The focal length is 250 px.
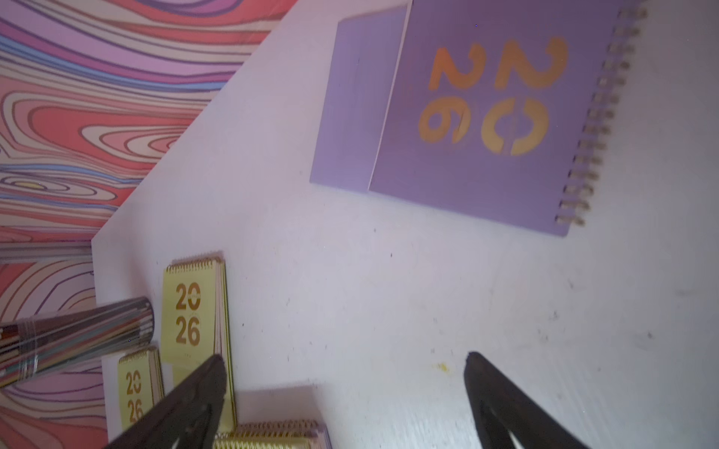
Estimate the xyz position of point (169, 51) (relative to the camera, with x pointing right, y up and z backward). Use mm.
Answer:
(-225, 205, -319)

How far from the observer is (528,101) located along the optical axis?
16.4 cm

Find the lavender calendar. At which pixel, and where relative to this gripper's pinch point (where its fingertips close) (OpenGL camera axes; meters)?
[485, 116], offset (0.097, 0.121, -0.082)

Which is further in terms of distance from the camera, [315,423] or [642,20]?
[315,423]

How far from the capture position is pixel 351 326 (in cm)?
24.2

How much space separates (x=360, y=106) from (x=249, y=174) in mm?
168

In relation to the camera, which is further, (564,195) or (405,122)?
(405,122)

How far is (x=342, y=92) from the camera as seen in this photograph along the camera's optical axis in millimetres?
254

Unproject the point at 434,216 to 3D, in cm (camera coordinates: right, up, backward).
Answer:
(7.1, 0.6, -20.5)

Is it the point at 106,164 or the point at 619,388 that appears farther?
the point at 106,164

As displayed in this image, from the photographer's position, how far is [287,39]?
298 mm

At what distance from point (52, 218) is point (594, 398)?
887 millimetres

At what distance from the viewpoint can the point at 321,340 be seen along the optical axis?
0.259 metres

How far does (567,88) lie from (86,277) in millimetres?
992

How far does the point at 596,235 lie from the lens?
0.154m

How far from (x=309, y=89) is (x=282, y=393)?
31.8cm

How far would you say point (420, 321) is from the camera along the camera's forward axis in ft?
0.682

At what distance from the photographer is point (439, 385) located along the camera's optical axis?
0.199 meters
